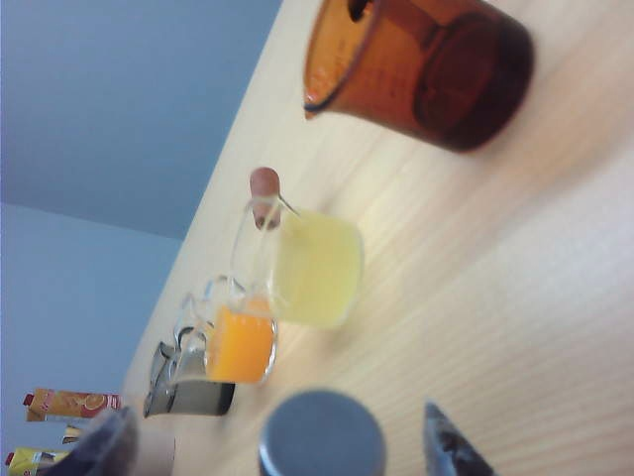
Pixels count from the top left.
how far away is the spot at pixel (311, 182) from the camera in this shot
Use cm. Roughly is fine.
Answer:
32
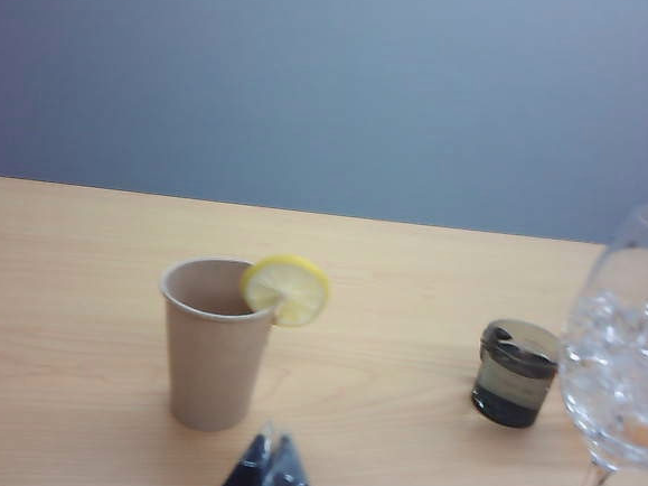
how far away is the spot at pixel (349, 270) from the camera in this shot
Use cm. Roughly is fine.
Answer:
58
